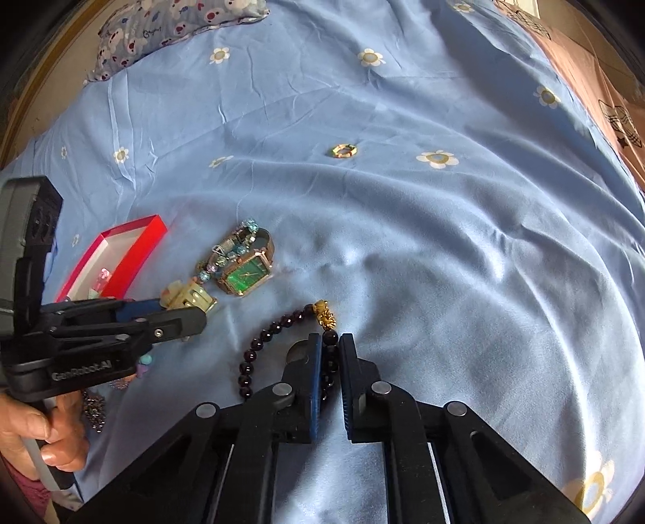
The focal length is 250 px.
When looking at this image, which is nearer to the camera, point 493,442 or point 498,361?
point 493,442

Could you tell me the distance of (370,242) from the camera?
6.56 inches

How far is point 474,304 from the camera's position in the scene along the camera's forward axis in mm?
115

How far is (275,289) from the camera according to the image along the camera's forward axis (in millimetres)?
163

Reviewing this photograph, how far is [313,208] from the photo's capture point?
0.649ft

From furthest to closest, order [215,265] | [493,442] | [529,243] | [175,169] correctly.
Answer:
[175,169] → [215,265] → [529,243] → [493,442]

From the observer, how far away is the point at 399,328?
12.2cm

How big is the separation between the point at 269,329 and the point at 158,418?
99 mm

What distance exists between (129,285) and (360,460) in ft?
0.953

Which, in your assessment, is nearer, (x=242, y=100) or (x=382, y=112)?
(x=382, y=112)

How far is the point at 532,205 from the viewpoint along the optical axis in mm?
141

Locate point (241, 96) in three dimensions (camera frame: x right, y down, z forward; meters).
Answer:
(-0.170, -0.354, 0.372)

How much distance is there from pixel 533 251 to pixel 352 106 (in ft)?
1.139

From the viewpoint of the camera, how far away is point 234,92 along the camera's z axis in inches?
14.57

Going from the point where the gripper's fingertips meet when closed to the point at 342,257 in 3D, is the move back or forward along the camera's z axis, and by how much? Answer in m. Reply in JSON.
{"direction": "forward", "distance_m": 0.037}

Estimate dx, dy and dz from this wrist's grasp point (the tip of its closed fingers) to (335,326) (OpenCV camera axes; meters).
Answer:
(0.003, -0.009, 0.003)

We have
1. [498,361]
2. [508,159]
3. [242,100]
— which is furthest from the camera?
[242,100]

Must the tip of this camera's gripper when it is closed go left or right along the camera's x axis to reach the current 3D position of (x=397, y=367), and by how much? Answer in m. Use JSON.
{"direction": "right", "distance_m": 0.032}

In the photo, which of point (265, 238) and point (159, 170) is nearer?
point (265, 238)

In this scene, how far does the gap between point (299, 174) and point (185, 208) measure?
16.3 cm

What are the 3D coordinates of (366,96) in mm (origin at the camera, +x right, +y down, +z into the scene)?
(65, -303, 333)

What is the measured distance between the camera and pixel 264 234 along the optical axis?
0.189 meters

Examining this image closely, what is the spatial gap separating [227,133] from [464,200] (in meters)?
0.426

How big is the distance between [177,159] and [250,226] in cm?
38.1

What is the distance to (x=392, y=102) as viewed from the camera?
32.4 cm

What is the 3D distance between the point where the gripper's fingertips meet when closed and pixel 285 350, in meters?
0.025

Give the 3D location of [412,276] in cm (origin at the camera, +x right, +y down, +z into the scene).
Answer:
(5.0, 0.0, 14.1)
